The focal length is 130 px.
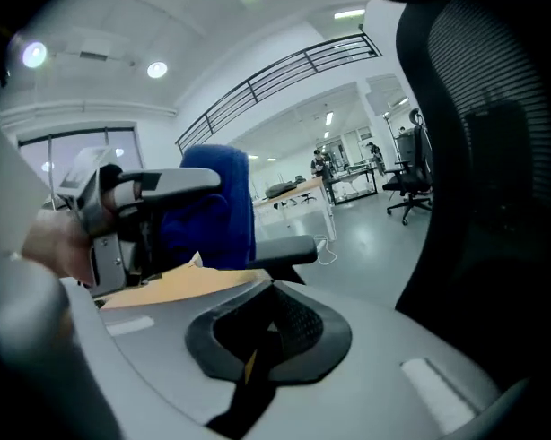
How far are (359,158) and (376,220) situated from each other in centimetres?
608.4

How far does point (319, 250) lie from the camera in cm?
158.0

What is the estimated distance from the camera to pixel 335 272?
1163 mm

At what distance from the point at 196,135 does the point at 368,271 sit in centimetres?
502.8

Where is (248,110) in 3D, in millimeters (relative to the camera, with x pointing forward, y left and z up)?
(2648, 646, 2602)

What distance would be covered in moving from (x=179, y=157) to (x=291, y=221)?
4308 mm

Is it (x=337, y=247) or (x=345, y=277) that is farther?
(x=337, y=247)

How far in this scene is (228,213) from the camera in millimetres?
135

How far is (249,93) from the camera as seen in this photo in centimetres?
252.6

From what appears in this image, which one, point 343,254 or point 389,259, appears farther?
point 343,254

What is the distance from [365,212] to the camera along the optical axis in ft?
6.500

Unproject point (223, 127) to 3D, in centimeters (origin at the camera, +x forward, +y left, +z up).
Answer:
(298.7, 137.3, 241.7)

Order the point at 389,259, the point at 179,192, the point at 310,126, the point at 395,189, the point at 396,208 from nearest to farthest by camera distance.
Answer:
the point at 179,192 < the point at 389,259 < the point at 395,189 < the point at 396,208 < the point at 310,126

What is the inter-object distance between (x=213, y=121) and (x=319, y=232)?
3958 mm

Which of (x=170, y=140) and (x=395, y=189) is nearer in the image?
(x=395, y=189)

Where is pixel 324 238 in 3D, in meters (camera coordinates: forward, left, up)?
(1.794, -0.669, -0.260)

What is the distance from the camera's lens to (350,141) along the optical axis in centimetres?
577.6

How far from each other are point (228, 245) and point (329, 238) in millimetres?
1800

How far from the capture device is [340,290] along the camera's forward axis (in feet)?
3.151

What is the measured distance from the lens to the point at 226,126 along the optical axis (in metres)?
2.946

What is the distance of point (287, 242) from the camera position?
0.287 m

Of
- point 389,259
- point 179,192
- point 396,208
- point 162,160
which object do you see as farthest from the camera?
point 162,160

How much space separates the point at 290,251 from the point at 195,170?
0.201 metres
